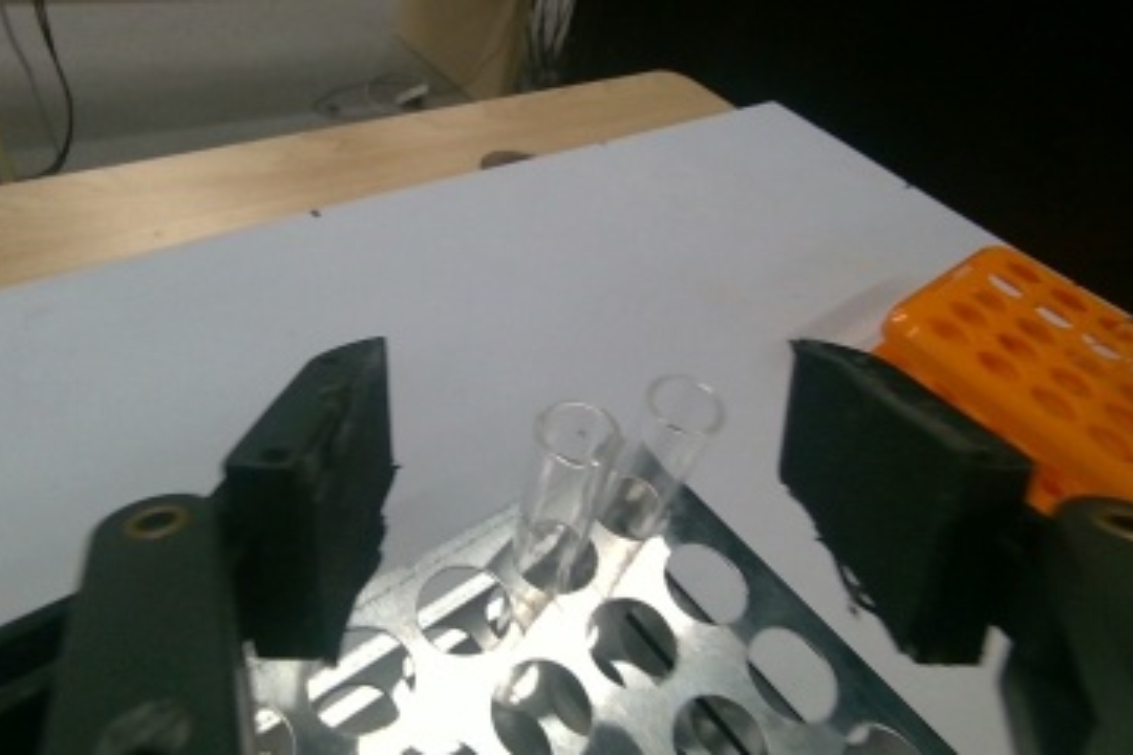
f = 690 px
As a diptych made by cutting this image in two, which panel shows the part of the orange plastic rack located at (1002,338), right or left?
Right
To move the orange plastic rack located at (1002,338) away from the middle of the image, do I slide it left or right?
Right
